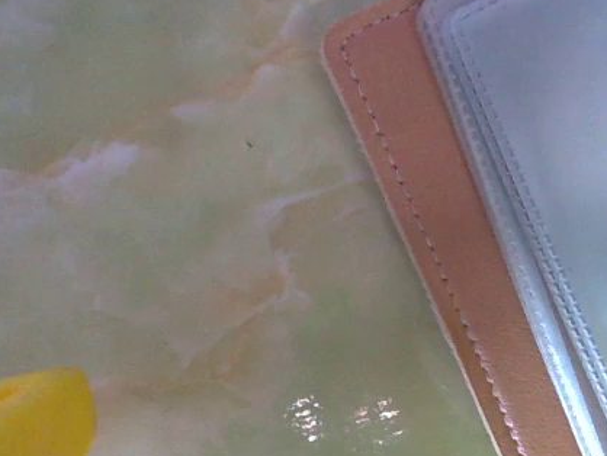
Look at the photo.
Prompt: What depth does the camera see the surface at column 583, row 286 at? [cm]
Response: The depth is 9.4 centimetres.

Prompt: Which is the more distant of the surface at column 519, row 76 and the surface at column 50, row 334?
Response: the surface at column 50, row 334

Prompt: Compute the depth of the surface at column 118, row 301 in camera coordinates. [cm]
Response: Approximately 11.2 centimetres.

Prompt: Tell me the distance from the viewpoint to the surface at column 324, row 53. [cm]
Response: About 9.6 centimetres from the camera.

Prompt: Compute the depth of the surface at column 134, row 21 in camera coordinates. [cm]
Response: That's 10.1 centimetres.

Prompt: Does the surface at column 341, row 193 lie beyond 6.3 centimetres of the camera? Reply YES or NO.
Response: YES.

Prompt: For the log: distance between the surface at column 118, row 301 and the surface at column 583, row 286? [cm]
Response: Around 8.4 centimetres.

